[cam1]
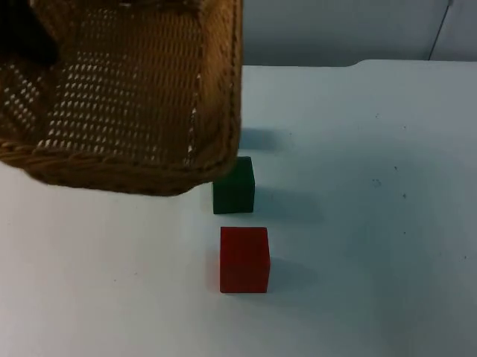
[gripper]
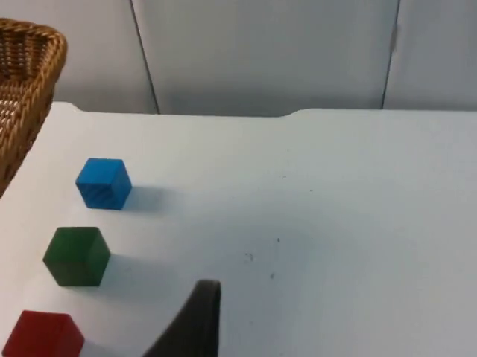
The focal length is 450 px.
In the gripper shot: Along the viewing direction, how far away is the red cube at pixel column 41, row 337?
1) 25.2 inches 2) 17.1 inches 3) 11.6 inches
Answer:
2
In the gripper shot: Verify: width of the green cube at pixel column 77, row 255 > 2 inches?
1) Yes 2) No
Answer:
1
